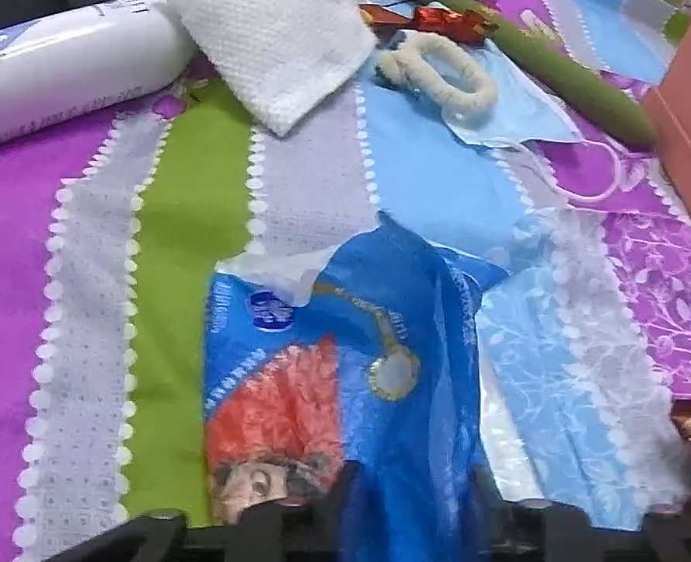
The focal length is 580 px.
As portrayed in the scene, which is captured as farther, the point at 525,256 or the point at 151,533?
the point at 525,256

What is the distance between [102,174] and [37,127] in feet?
0.188

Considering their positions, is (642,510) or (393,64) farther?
(393,64)

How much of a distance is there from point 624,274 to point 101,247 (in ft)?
0.781

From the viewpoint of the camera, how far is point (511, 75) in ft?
1.248

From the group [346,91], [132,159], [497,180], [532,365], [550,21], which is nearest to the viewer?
[532,365]

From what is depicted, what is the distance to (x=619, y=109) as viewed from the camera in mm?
367

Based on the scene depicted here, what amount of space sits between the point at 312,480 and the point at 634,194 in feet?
0.915

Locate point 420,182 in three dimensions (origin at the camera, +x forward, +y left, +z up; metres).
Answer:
(0.285, -0.037, 0.049)

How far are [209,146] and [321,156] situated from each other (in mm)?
56

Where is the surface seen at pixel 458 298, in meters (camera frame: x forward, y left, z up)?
(0.150, -0.029, -0.004)

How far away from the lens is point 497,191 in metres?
0.288

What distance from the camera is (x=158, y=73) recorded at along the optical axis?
0.299 meters

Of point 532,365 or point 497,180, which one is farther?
point 497,180

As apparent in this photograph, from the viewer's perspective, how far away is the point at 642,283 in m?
0.263

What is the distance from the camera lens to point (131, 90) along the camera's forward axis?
295mm

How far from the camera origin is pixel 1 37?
0.237 metres

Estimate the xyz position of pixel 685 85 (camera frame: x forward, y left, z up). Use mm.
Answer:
(347, -235, 146)

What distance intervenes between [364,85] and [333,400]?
0.232 metres

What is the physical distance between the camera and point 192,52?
308mm

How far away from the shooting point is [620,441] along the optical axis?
0.660 feet

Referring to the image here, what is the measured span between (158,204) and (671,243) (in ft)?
0.822

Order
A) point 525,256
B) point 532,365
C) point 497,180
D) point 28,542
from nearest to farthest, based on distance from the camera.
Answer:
1. point 28,542
2. point 532,365
3. point 525,256
4. point 497,180
